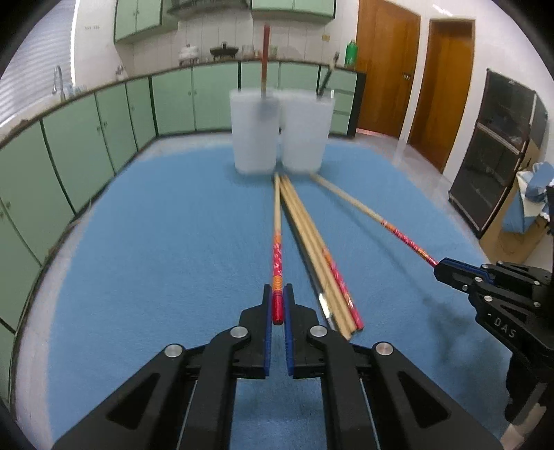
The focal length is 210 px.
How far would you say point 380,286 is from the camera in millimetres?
187

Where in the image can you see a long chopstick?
(277,221)

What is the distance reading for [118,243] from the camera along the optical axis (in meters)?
0.204

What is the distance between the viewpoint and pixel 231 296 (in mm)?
173

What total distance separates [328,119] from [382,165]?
0.199 metres

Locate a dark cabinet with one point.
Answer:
(495, 149)

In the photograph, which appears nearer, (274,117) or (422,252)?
(422,252)

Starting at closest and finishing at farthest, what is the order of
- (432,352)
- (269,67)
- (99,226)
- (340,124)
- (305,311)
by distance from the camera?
1. (305,311)
2. (432,352)
3. (99,226)
4. (269,67)
5. (340,124)

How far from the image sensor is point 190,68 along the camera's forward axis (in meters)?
1.405

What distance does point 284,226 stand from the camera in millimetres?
238

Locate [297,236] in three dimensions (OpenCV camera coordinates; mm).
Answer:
(22, 1, 228)

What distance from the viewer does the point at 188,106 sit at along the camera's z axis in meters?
1.692

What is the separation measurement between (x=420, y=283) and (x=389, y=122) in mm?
2895

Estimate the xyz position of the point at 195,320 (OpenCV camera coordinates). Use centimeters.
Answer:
(-6.5, 6.9, 15.4)

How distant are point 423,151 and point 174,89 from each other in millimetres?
2947

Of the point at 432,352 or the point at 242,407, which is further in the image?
the point at 432,352

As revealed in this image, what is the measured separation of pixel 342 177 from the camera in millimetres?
334

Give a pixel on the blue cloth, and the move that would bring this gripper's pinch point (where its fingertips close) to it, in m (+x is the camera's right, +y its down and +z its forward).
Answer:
(155, 242), offset (-0.134, -0.027, 0.079)

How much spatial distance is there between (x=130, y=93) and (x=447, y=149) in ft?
10.412

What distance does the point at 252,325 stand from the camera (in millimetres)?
84
